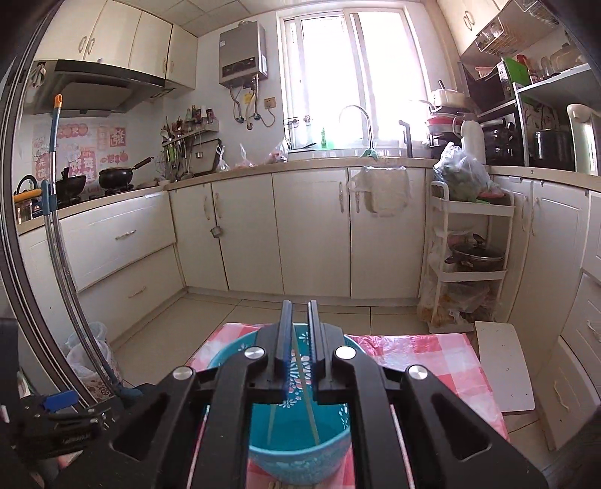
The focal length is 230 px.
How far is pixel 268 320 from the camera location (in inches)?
46.98

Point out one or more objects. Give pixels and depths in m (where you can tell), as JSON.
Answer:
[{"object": "cup", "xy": [301, 451]}, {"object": "white trolley", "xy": [470, 241], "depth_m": 0.856}, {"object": "white board", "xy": [503, 365]}]

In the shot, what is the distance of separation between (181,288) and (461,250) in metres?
1.654

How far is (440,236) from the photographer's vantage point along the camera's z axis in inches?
31.80

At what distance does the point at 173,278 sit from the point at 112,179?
0.779 metres

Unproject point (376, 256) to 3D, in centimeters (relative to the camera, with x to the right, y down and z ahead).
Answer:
(37.0, 2.1, 108.3)

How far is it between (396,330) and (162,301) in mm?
1366

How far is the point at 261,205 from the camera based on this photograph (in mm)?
1152

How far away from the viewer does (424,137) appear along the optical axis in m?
1.316

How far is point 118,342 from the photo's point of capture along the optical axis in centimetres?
89.8

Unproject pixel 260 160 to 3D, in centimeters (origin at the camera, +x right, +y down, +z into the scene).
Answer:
(-27.5, -63.7, 151.0)

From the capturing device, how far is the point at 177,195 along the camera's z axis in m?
1.249

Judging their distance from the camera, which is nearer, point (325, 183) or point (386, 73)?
point (325, 183)

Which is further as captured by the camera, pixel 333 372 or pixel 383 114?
pixel 383 114

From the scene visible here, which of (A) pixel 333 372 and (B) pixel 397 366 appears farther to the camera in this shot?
(B) pixel 397 366

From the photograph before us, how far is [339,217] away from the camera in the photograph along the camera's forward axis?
1.074 metres

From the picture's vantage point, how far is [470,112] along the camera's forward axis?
0.912 meters

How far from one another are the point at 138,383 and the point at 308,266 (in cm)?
103.8
